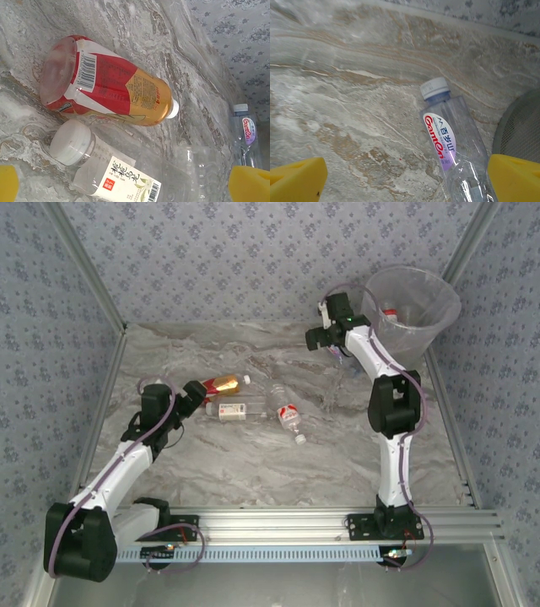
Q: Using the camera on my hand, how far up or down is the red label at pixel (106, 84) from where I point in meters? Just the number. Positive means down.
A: -0.002
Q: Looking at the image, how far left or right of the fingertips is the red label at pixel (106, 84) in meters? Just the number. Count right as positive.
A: -0.014
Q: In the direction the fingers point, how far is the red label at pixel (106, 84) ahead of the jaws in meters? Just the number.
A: 0.104
